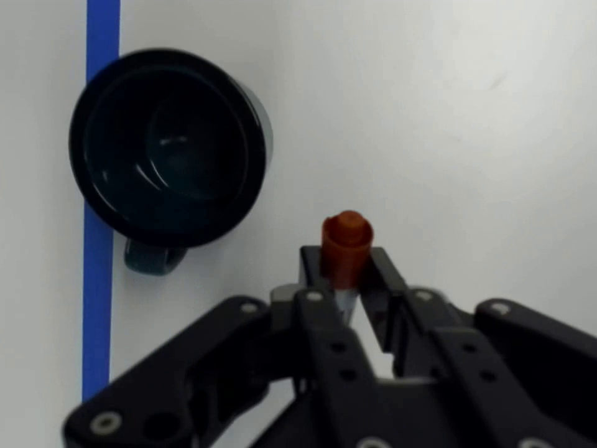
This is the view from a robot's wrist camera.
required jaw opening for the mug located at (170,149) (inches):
4
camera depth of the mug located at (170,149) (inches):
12
